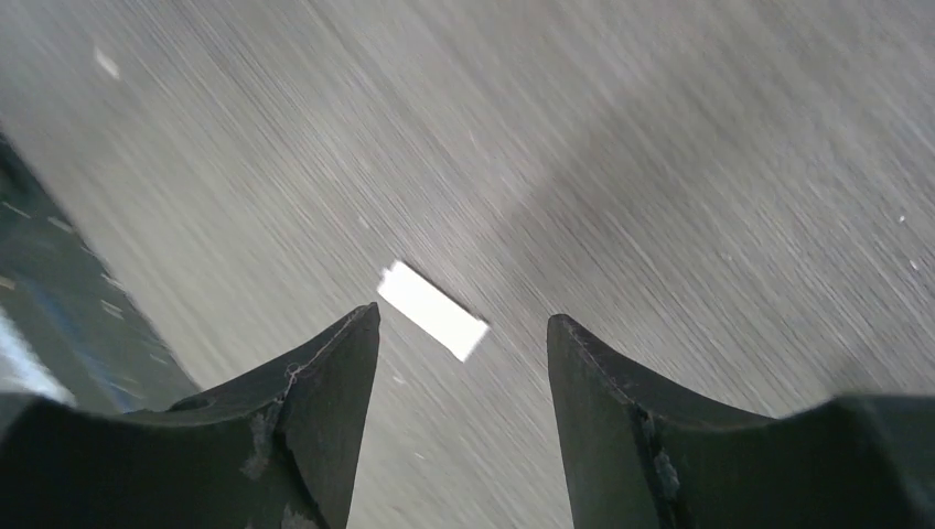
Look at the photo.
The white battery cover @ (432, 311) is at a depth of 27.3 cm.
